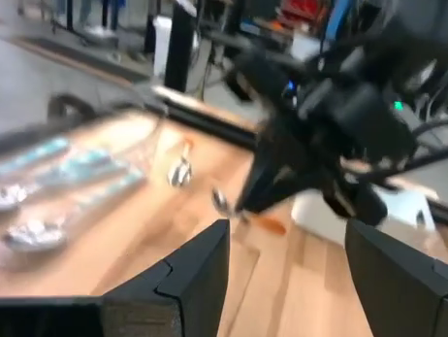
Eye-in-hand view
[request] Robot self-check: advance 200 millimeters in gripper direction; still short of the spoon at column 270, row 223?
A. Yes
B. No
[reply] A.
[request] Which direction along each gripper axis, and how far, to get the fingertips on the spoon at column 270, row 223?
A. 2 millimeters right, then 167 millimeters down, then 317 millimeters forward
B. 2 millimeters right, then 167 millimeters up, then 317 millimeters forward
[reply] A.
